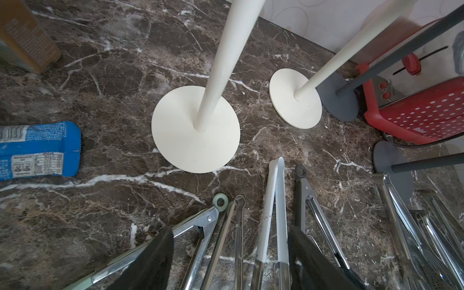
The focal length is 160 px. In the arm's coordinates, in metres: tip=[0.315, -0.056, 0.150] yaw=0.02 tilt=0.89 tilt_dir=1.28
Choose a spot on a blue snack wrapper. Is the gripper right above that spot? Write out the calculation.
Blue snack wrapper: pixel (39, 149)
Where the gripper would land: (195, 223)
Offset right in the image ≈ -0.174 m
Offset up in the image ≈ 0.072 m
Image right, in the arm's axes = (cos(yaw), sin(yaw)) = (cos(0.02), sin(0.02)) = (1.000, 0.020)
Image up, in the arm's axes = (-sin(yaw), cos(yaw)) = (-0.020, 1.000)
Move = offset right * image right + offset up * image up = -0.174 * (1.000, 0.020) + 0.072 * (-0.020, 1.000) = (-0.175, 0.069) m
New position = tip + move = (0.315, -0.056) + (-0.175, 0.069) = (0.140, 0.013) m
Length of the move = sqrt((-0.175)^2 + 0.069^2) = 0.188 m
Lined up (within 0.02 m)? 0.188 >= 0.02, so no
